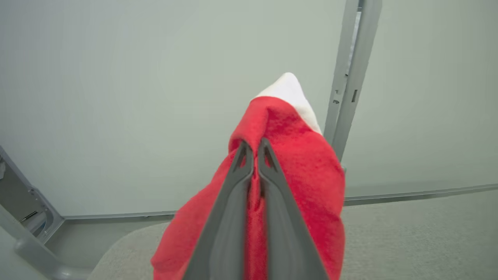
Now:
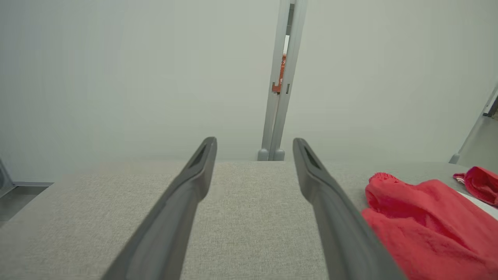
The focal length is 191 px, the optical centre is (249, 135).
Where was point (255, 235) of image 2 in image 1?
out of view
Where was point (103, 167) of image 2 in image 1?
[153, 240]
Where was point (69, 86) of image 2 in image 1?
[104, 115]
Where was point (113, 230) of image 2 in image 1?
out of view
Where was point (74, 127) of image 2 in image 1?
[116, 156]
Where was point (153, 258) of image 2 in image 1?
on the gripper
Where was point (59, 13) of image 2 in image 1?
[77, 33]
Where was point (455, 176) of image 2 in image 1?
out of view
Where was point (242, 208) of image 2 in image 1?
out of view
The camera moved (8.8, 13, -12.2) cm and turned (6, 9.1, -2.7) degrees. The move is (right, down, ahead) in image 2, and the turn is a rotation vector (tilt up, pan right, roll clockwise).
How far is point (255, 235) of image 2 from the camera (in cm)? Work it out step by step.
Match in image 1: out of view, so can't triangulate
Depth by eye ~ 25.9 cm
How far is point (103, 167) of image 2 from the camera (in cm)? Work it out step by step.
Match in image 1: (153, 240)
Lens distortion: small
Corrected for the turn = (153, 240) rotated by (-6, -9.1, 2.7) degrees = (96, 275)
Disparity in y = 275 - 167 = 108 px
Pixels from centre = 275 - 135 = 140 px
Depth = (focal length * move down - pixels from centre * move ahead) / disparity = (191 * 13 - 140 * (-12.2)) / 108 = (2483 - (-1708)) / 108 = 4191 / 108 = 38.8 cm
